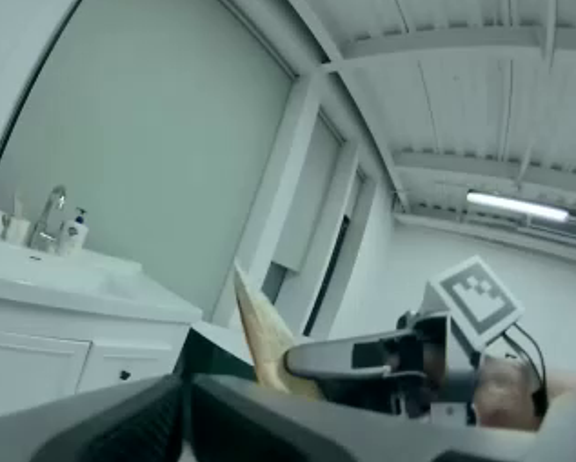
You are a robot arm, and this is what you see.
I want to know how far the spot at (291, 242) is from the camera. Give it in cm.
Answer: approx. 251 centimetres
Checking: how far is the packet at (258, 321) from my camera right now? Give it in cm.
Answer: approx. 24 centimetres
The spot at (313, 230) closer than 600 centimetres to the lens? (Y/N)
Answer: Y
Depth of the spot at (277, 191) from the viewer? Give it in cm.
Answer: approx. 195 centimetres
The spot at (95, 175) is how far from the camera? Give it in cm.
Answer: approx. 100 centimetres
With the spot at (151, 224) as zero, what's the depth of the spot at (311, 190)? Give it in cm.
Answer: approx. 135 centimetres
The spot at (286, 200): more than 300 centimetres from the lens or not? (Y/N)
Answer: N
